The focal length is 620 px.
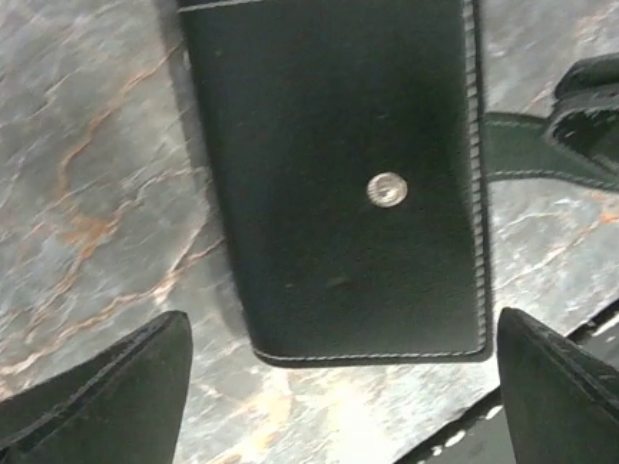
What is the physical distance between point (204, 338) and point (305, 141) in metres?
0.074

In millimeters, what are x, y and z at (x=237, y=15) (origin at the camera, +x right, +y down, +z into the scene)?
(-17, -52, 151)

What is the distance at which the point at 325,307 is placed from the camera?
0.176m

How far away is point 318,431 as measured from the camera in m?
0.220

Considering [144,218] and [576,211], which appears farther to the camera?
[576,211]

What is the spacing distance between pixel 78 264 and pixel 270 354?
60 millimetres

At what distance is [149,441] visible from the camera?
11.9 centimetres

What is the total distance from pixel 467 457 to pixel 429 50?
0.181 m

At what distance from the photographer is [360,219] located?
164mm

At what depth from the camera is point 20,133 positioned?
0.162 m

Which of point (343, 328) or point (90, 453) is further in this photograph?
point (343, 328)

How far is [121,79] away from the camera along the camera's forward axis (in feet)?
0.552

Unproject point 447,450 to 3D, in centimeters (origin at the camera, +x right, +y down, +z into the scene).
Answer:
(5.7, 9.0, 24.9)

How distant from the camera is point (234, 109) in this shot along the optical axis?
0.159 metres

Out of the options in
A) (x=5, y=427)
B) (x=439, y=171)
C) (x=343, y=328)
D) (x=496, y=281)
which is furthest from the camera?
(x=496, y=281)

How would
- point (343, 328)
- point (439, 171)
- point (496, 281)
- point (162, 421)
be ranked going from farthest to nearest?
point (496, 281), point (343, 328), point (439, 171), point (162, 421)

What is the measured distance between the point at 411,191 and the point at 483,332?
0.047m

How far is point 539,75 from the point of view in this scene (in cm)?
22.6

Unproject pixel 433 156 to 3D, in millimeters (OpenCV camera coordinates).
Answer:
(31, -19, 154)

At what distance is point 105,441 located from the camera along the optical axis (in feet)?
0.323

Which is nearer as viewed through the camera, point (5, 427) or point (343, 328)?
point (5, 427)

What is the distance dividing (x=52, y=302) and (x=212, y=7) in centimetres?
9.0

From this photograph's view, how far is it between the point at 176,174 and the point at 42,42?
4.7 centimetres
